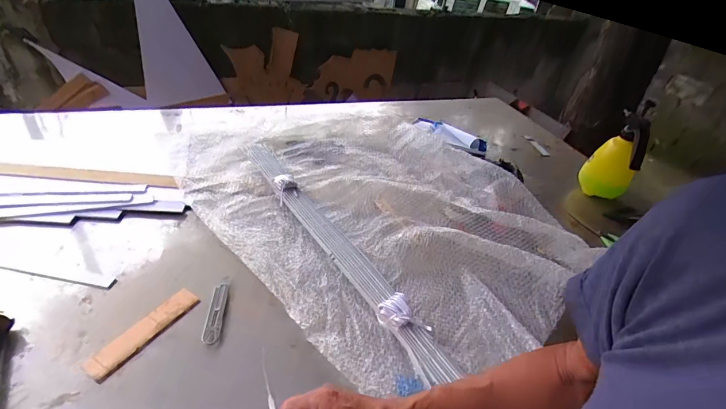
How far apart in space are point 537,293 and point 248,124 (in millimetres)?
1030

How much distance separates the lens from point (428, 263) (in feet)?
2.839

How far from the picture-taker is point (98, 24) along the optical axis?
1593 millimetres

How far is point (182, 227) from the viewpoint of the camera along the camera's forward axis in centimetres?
87.1

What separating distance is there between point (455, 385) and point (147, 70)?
193.3 centimetres

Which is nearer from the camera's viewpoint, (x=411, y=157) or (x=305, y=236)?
(x=305, y=236)

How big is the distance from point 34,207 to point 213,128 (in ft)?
1.703

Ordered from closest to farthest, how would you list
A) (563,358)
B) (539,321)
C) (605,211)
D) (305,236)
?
(563,358), (539,321), (305,236), (605,211)

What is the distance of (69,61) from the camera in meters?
1.609

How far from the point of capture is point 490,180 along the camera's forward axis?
1.050 metres

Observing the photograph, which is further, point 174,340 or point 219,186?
point 219,186

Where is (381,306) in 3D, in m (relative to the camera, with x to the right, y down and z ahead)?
(0.034, 0.194, 0.706)

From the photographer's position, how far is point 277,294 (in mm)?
751

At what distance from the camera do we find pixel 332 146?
4.062 ft

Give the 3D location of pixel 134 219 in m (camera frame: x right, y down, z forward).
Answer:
(-0.540, 0.035, 0.877)

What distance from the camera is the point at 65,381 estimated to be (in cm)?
57.9

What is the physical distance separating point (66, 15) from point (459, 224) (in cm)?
178.4

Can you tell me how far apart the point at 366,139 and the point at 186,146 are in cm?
56.5

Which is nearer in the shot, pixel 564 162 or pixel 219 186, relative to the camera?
pixel 219 186

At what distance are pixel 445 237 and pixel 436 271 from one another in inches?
3.47

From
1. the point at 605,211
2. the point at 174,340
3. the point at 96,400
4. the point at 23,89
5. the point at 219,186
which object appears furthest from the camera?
the point at 23,89

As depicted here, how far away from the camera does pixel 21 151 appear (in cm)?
156.0

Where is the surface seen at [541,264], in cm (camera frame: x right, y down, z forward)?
(39.1, 13.1, 81.1)
